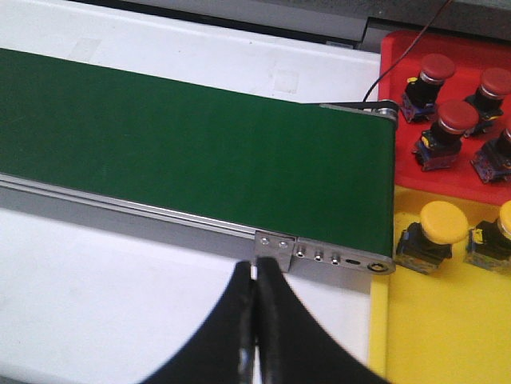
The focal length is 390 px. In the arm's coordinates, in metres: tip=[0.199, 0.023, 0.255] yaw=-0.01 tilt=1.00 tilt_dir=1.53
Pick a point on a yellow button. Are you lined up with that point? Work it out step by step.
Yellow button: at (444, 222)
Spot straight below the gripper: below the image
Error right in the image ≈ 0.153 m
Error up in the image ≈ 0.119 m
Image right, in the arm's axes = (cos(yaw), sin(yaw)) = (cos(-0.01), sin(-0.01)) = (1.000, -0.010)
Image up, in the arm's axes = (-sin(yaw), cos(yaw)) = (0.010, 1.000)
Move = error right × image right + error up × image up = 0.153 × (1.000, -0.010) + 0.119 × (0.010, 1.000) = (0.154, 0.117) m
Target = tip + move = (0.199, 0.023) + (0.154, 0.117) = (0.353, 0.140) m
Distance to move = √(0.154² + 0.117²) = 0.193 m
Lined up (within 0.02 m)? 0.193 ≥ 0.02, so no
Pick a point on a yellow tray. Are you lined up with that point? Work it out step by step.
Yellow tray: at (441, 324)
Spot straight below the gripper: below the image
Error right in the image ≈ 0.164 m
Error up in the image ≈ 0.062 m
Image right, in the arm's axes = (cos(yaw), sin(yaw)) = (cos(-0.01), sin(-0.01)) = (1.000, -0.010)
Image up, in the arm's axes = (-sin(yaw), cos(yaw)) = (0.010, 1.000)
Move = error right × image right + error up × image up = 0.164 × (1.000, -0.010) + 0.062 × (0.010, 1.000) = (0.165, 0.060) m
Target = tip + move = (0.199, 0.023) + (0.165, 0.060) = (0.364, 0.083) m
Distance to move = √(0.165² + 0.060²) = 0.176 m
Lined up (within 0.02 m)? 0.176 ≥ 0.02, so no
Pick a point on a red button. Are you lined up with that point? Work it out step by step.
Red button: at (437, 66)
Spot straight below the gripper: below the image
Error right in the image ≈ 0.198 m
Error up in the image ≈ 0.305 m
Image right, in the arm's axes = (cos(yaw), sin(yaw)) = (cos(-0.01), sin(-0.01)) = (1.000, -0.010)
Image up, in the arm's axes = (-sin(yaw), cos(yaw)) = (0.010, 1.000)
Move = error right × image right + error up × image up = 0.198 × (1.000, -0.010) + 0.305 × (0.010, 1.000) = (0.201, 0.303) m
Target = tip + move = (0.199, 0.023) + (0.201, 0.303) = (0.400, 0.326) m
Distance to move = √(0.201² + 0.303²) = 0.364 m
Lined up (within 0.02 m)? 0.364 ≥ 0.02, so no
